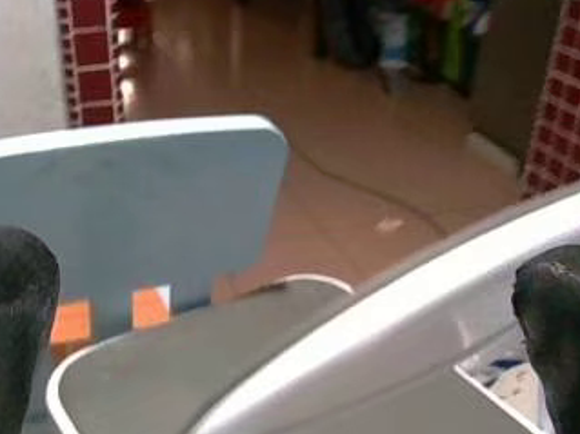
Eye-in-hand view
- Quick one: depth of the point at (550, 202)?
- I'd estimate 31.2 centimetres.
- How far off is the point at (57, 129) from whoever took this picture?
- About 99.6 centimetres.
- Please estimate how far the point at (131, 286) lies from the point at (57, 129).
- ~32.9 centimetres
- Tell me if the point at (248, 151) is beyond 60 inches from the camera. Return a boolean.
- false
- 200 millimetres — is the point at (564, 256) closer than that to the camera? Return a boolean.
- true
